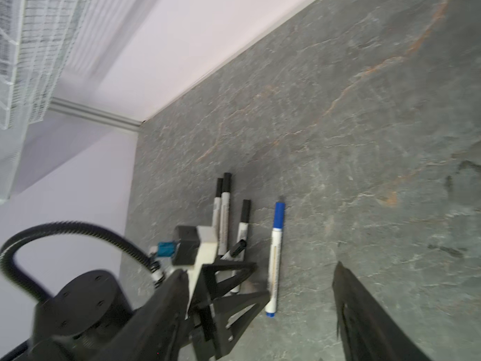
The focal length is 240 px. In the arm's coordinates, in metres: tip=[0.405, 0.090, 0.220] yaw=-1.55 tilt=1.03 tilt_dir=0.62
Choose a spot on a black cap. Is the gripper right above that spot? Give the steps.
Black cap: at (246, 202)
Going straight down, the gripper lands at: (400, 249)
Error right in the picture ≈ -0.212 m
Error up in the picture ≈ 0.059 m
Picture right, in the arm's axes = (cos(yaw), sin(yaw)) = (cos(-1.55), sin(-1.55)) = (0.021, -1.000)
Picture up, in the arm's axes = (-sin(yaw), cos(yaw)) = (1.000, 0.021)
Move = error right · picture right + error up · picture up = -0.212 · (0.021, -1.000) + 0.059 · (1.000, 0.021) = (0.055, 0.213) m
Target = tip + move = (0.405, 0.090) + (0.055, 0.213) = (0.460, 0.303) m
Distance to move = √(0.055² + 0.213²) = 0.220 m
Lined up (within 0.02 m)? 0.220 ≥ 0.02, so no
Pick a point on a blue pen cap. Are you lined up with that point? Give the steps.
Blue pen cap: at (279, 212)
Going straight down, the gripper lands at: (400, 249)
Error right in the picture ≈ -0.147 m
Error up in the picture ≈ 0.041 m
Picture right, in the arm's axes = (cos(yaw), sin(yaw)) = (cos(-1.55), sin(-1.55)) = (0.021, -1.000)
Picture up, in the arm's axes = (-sin(yaw), cos(yaw)) = (1.000, 0.021)
Move = error right · picture right + error up · picture up = -0.147 · (0.021, -1.000) + 0.041 · (1.000, 0.021) = (0.038, 0.148) m
Target = tip + move = (0.405, 0.090) + (0.038, 0.148) = (0.443, 0.238) m
Distance to move = √(0.038² + 0.148²) = 0.153 m
Lined up (within 0.02 m)? 0.153 ≥ 0.02, so no
